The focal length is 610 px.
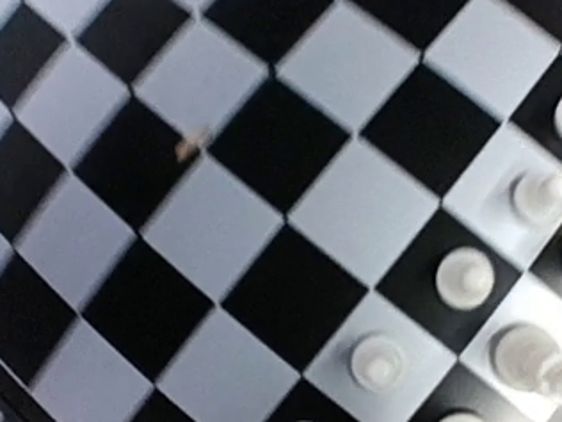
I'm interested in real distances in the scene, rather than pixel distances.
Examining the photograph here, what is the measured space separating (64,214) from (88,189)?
0.036 ft

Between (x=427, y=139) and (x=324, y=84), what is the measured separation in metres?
0.04

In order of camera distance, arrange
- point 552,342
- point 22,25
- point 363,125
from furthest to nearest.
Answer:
point 22,25, point 363,125, point 552,342

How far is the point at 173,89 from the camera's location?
185 millimetres

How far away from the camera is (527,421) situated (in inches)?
6.19

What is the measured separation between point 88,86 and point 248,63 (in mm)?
53

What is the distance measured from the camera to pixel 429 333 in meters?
0.17

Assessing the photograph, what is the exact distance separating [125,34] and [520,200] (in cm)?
13.3

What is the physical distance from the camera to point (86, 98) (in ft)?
0.62

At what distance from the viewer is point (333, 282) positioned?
0.559ft

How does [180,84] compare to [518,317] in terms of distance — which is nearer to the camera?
[518,317]

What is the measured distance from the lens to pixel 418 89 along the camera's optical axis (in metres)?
0.17

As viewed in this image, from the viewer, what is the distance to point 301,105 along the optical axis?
17.9cm

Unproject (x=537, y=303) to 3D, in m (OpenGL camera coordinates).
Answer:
(0.073, -0.026, -0.161)

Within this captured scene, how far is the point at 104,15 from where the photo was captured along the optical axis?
0.19m

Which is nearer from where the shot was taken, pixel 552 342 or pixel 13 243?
pixel 552 342

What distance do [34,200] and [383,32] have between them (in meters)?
0.12

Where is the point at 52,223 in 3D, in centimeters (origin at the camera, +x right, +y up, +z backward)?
(-7.3, -0.3, -18.6)

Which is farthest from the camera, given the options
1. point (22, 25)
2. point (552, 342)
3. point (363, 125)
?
point (22, 25)

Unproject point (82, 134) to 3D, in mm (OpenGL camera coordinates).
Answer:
(-64, 24, -188)

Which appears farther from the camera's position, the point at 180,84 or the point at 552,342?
the point at 180,84

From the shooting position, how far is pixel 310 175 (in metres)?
0.17

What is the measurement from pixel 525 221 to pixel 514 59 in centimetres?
5.0
